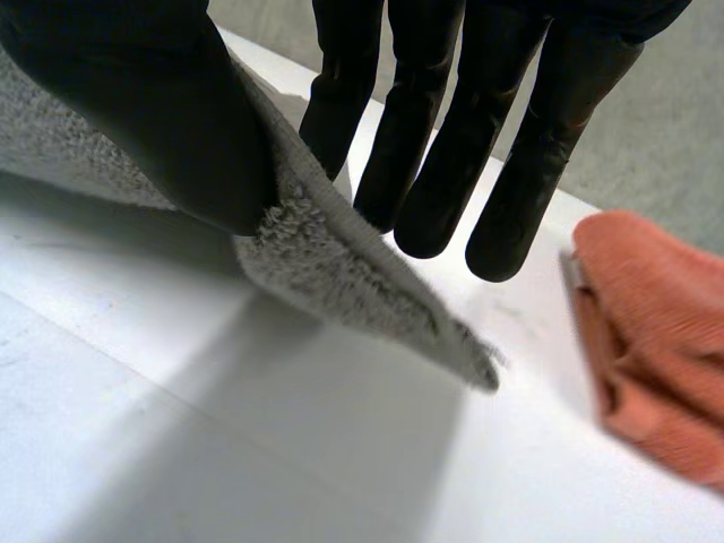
Is the spot at (644, 146) farther from the camera than the spot at (134, 470), or is it the other way around?
Answer:
spot at (644, 146)
Work out which of the spot at (312, 472) and the spot at (694, 336) is closer to the camera.
Answer:
spot at (312, 472)
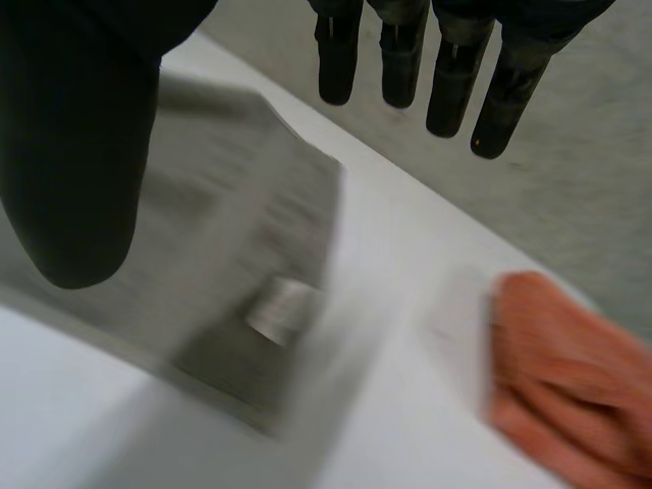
Is the spot at (591, 268) farther from the camera than the spot at (269, 349), or is it the other way around?
Answer:
spot at (591, 268)
Work out which of the spot at (563, 386) and the spot at (105, 436) is closer to the camera.
Answer:
spot at (105, 436)
